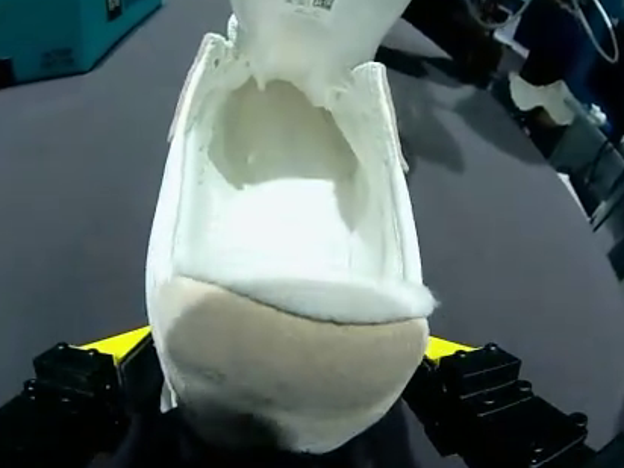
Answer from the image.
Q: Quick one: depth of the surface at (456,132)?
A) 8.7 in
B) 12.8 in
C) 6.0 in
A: B
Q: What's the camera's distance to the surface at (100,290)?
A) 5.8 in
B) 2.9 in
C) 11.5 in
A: A
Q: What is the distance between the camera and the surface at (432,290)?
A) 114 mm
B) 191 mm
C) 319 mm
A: B
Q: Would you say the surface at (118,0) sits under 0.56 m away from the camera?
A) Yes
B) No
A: A
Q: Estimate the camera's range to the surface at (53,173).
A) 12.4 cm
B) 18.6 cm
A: B
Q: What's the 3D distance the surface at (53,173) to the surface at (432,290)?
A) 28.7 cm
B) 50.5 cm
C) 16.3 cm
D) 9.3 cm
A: A
